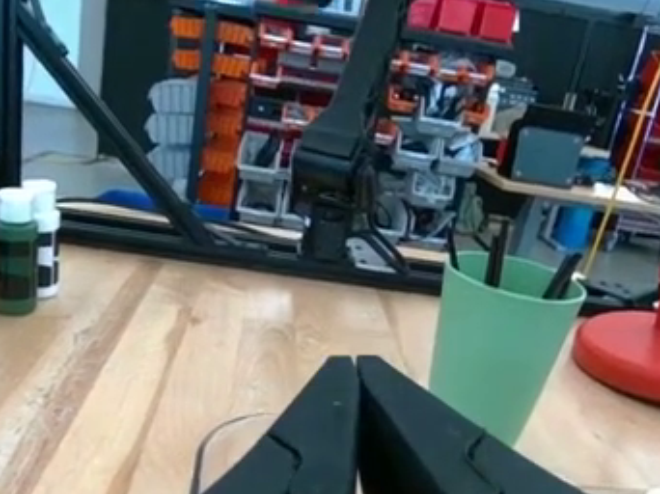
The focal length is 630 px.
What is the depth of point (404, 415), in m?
0.08
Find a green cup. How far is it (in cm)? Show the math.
Location: (504, 329)
Edge pixels: (438, 313), (550, 366)
Size in pixels = sqrt((550 - 438)^2 + (366 - 313)^2) = 124 px
Actual size: about 7.2 cm
Distance = focal length * actual size / size in pixels = 630 * 7.2 / 124 = 36.6 cm
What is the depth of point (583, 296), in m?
0.37
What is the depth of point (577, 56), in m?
4.25
